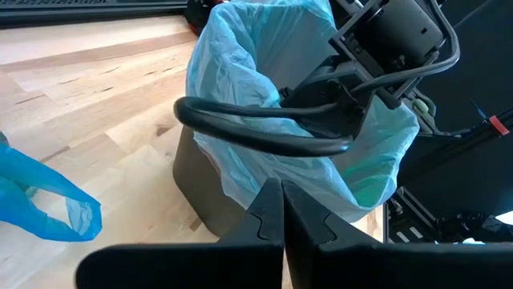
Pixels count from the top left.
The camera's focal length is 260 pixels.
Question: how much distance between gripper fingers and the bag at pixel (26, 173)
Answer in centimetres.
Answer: It measures 20.1 cm.

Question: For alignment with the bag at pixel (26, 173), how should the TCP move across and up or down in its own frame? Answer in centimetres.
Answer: The gripper should go 18.4 cm to the left and 2.9 cm down.

